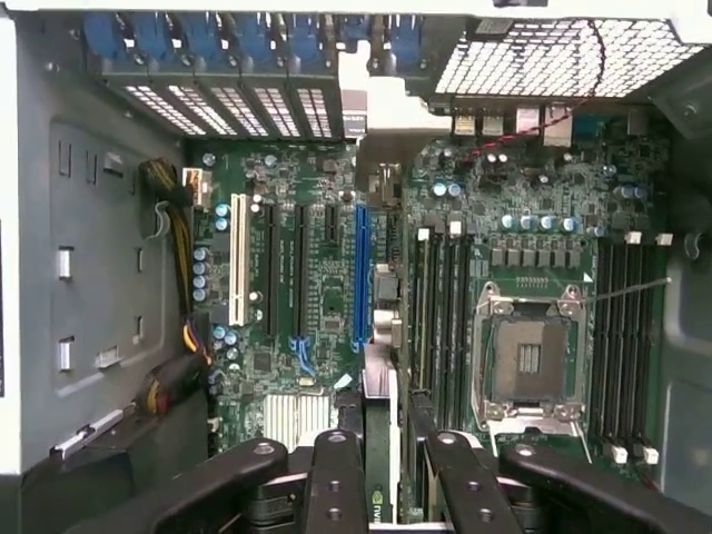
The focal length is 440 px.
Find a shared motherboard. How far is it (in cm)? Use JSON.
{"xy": [515, 249], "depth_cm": 29.0}
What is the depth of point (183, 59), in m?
0.185
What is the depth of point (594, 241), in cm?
29.4
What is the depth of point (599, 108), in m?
0.270
